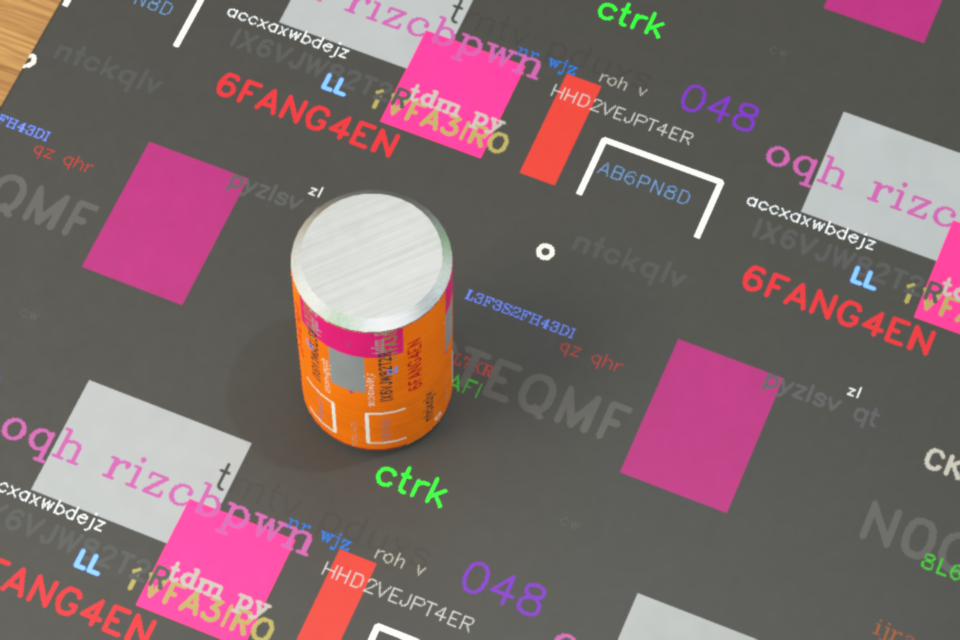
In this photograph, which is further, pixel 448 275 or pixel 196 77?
pixel 196 77

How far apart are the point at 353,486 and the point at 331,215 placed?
0.457 feet

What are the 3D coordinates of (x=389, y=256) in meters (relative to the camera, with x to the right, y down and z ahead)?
(-0.037, -0.026, 1.304)

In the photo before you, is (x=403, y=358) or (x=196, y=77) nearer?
(x=403, y=358)

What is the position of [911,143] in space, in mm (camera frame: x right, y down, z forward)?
(199, -81, 1472)

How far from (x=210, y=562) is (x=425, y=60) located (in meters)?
0.269

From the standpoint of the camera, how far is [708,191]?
1.460 metres

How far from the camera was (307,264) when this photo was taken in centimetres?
130.3

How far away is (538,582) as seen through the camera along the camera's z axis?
137.1 cm

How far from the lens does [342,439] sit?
1392 mm

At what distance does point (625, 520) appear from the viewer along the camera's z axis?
1385mm

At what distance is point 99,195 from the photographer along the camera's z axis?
1.457m

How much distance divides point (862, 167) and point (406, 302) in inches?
10.81

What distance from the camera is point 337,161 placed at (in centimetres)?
146.6

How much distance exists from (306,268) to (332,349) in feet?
0.123

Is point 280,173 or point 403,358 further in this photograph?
point 280,173

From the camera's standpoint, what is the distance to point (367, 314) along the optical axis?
1.292 metres
